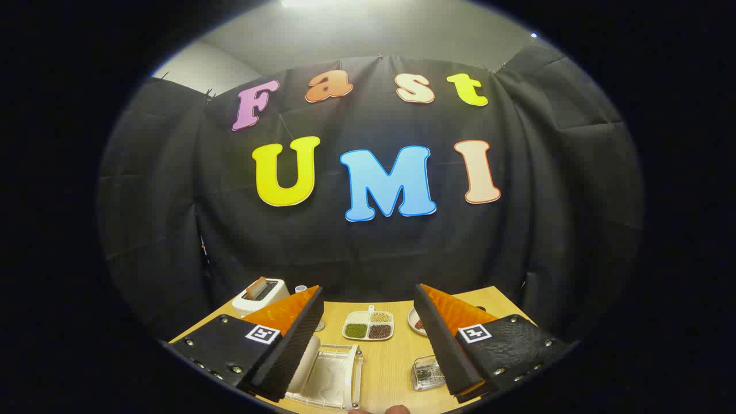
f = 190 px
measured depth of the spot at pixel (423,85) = 63.3 centimeters
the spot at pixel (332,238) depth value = 70.1 centimeters
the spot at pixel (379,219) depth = 69.5 centimeters
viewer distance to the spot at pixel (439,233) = 69.2 centimeters
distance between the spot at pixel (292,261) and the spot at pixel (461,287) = 73.2 centimeters
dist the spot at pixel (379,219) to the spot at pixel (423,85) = 72.0 centimeters
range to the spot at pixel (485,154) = 64.6 centimeters
